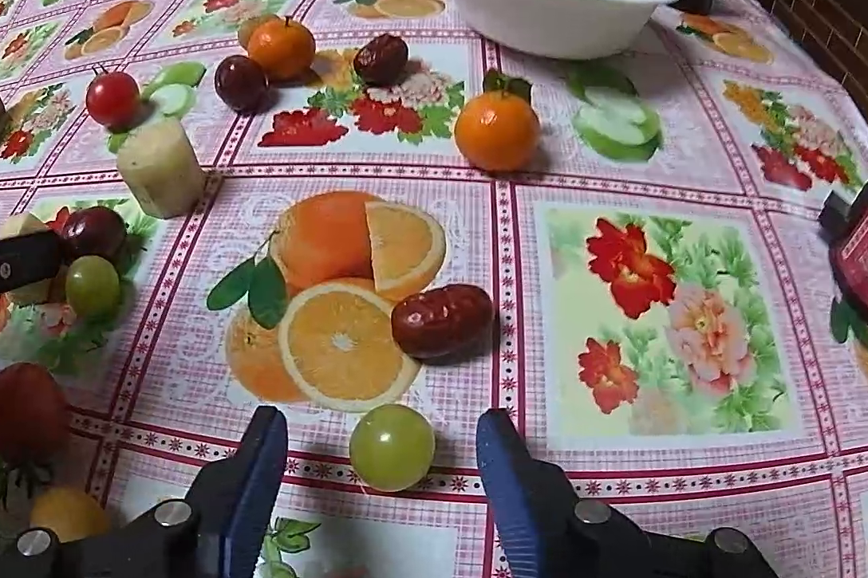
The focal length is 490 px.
Question: Depth of the tomato at (25, 410) from the viewer?
Answer: about 0.119 m

Question: Depth of the green grape at (392, 448) from the viewer?
Answer: about 0.114 m

Question: Depth of the red date at (443, 320) from the viewer?
Answer: about 0.138 m

Question: 0.01 m wide hole, the green grape at (392, 448) pass or not
Answer: nope

Question: How wide is the red date at (443, 320), for grasping purposes?
Answer: about 0.020 m

Question: How much length does the red date at (443, 320) have?
Answer: about 0.031 m

Question: What's the spatial distance between the tomato at (25, 410) and the red date at (443, 320)?
Answer: about 0.131 m

